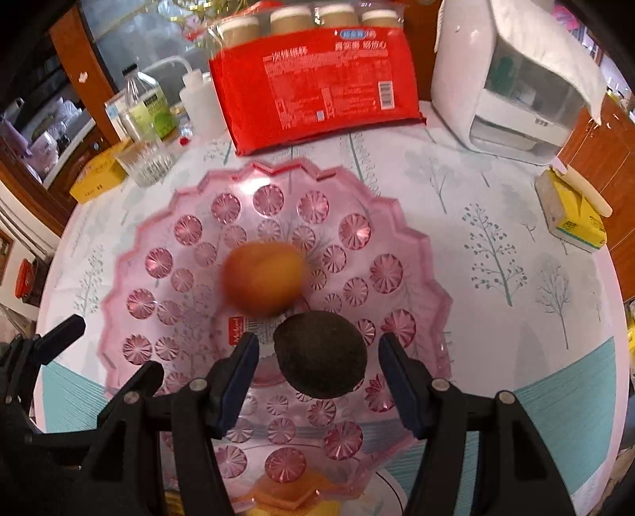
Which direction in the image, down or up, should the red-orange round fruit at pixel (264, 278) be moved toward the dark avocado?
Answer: down
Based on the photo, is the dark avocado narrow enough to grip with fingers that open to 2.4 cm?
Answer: No.
